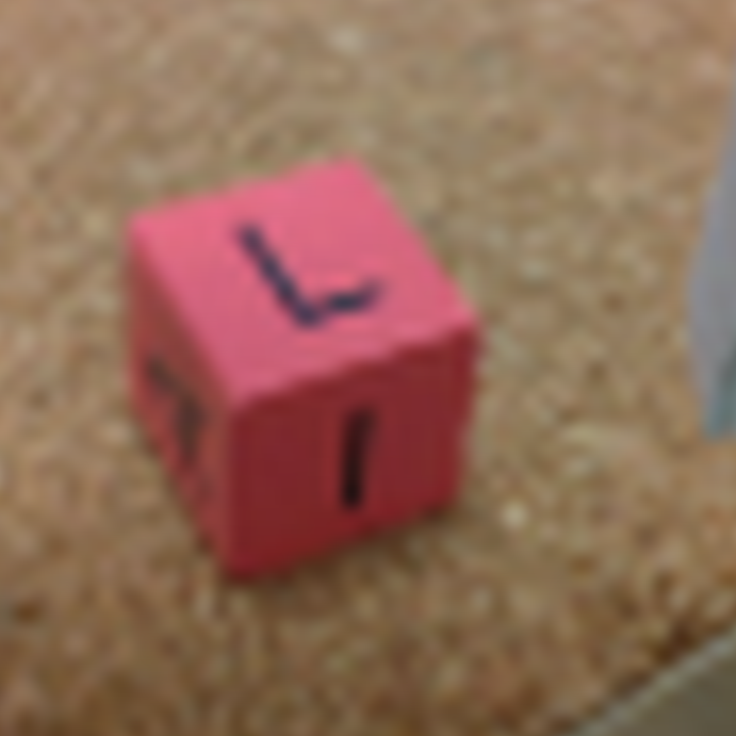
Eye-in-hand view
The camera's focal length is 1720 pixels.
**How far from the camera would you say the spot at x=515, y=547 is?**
230 mm

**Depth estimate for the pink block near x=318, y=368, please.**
203 mm

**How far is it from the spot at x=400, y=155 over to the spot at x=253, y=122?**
26 mm

